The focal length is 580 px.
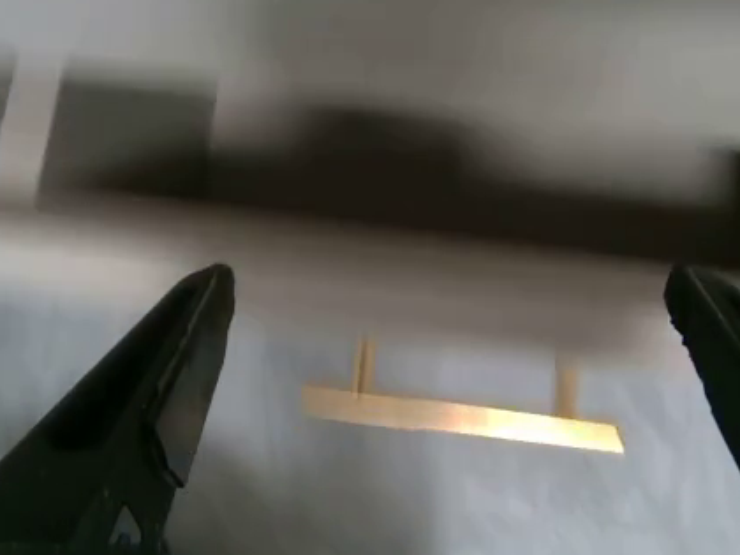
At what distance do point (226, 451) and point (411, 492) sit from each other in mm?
219

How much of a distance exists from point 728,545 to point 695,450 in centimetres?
11.3

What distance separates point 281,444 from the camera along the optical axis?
0.669 metres

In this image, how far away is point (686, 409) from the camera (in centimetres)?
61.9

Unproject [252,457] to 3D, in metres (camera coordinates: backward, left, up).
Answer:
(-0.672, 0.134, -0.208)

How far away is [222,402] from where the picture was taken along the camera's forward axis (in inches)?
26.86

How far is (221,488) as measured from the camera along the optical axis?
2.214ft

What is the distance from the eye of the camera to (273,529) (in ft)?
2.190

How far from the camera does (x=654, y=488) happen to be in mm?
617

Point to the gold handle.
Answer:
[458,416]

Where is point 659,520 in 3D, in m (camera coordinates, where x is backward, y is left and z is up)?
(-0.616, -0.326, -0.274)

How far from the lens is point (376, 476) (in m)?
0.657

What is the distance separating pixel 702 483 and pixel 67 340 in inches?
29.79

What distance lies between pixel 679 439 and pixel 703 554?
0.131 meters

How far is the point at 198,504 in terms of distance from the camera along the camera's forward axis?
0.677 meters
